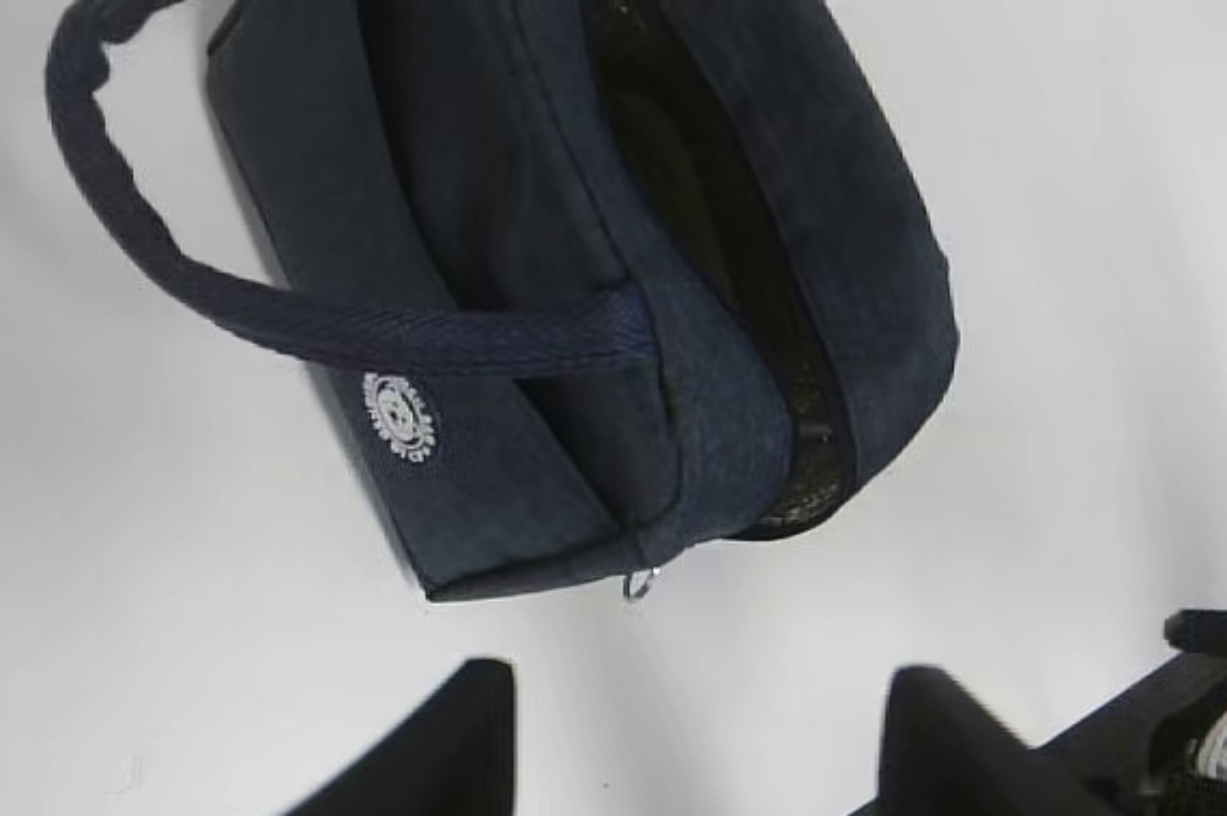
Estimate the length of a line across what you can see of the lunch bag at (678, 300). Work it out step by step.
Actual size ≈ 20.6 cm
Opposite edges: (183, 300), (950, 300)
Size in the image = 950 - 183 = 767 px
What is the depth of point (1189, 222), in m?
0.628
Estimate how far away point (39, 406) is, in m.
0.377
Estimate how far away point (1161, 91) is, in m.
0.628
